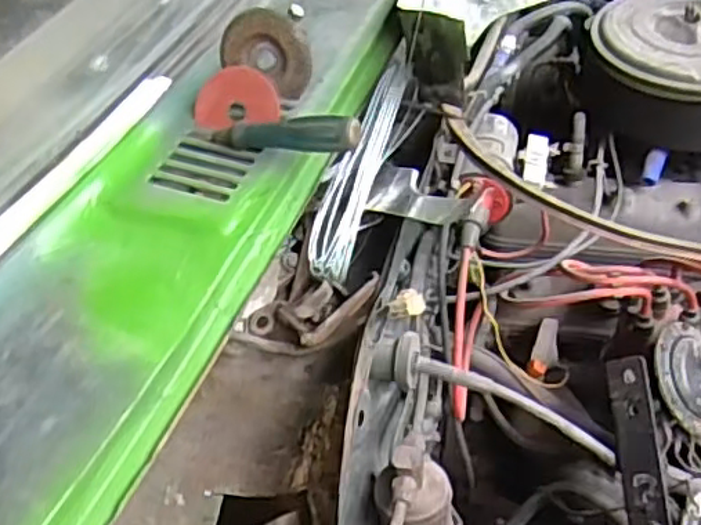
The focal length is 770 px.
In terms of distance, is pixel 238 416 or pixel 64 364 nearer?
pixel 64 364

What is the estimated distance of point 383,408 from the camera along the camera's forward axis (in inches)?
27.21

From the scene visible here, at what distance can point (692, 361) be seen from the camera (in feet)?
2.195

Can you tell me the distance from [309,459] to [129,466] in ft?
0.476

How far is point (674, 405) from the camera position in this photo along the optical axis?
2.123ft

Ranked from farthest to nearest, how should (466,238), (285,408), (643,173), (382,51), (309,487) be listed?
(643,173)
(382,51)
(466,238)
(285,408)
(309,487)

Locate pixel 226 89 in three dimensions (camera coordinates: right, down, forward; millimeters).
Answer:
(-102, -142, 633)

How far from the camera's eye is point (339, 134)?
0.573 meters

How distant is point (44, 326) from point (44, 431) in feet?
0.256

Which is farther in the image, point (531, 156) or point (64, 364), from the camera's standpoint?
point (531, 156)

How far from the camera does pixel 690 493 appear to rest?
2.064ft

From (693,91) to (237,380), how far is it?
54.7 centimetres

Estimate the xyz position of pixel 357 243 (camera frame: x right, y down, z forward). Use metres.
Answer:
(0.006, -0.017, 0.689)

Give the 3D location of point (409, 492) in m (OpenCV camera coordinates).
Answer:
(0.046, 0.178, 0.598)

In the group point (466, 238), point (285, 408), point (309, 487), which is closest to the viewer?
point (309, 487)

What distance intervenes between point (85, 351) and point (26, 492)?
0.096m

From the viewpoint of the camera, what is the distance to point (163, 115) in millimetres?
631

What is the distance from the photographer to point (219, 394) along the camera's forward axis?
616 mm

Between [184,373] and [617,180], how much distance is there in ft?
1.785

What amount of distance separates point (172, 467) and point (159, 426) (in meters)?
0.126

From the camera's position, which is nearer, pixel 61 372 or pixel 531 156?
pixel 61 372

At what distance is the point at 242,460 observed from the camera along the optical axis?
1.954 feet

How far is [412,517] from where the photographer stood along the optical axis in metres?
0.605
